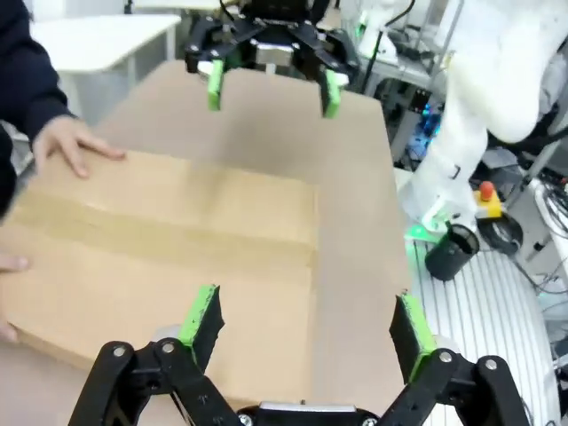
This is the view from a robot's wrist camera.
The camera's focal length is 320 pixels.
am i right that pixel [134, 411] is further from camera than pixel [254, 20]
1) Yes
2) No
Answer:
2
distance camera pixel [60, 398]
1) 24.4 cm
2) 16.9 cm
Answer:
1
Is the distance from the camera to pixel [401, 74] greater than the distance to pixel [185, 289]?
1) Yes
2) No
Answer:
1
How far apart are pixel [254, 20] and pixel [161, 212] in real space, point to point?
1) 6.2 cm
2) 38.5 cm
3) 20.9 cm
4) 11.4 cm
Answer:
3
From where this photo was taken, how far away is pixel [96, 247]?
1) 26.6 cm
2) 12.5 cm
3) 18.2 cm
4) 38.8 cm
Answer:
1
